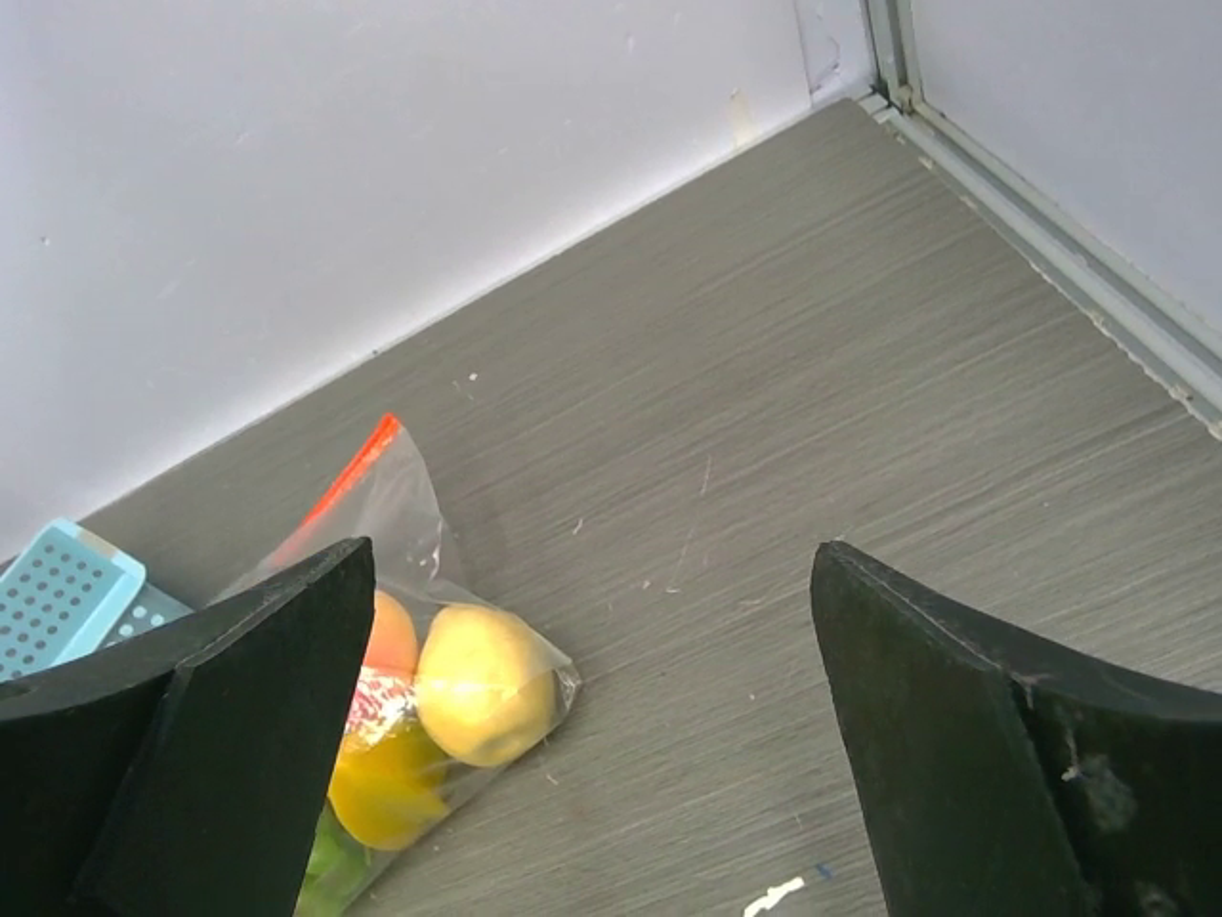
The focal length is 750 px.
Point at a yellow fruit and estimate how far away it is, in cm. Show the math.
Position in the image: (485, 692)
Opposite edges: (476, 764), (495, 611)
Apparent size = sqrt((495 - 476)**2 + (764 - 611)**2) = 154 px
True size ~ 7.9 cm
Distance from the camera = focal length * true size / apparent size = 750 * 7.9 / 154 = 38.5 cm
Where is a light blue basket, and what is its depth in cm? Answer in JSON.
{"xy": [79, 597], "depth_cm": 68.5}
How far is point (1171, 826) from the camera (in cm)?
5.8
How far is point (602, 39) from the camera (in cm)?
60.7
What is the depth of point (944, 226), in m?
0.51
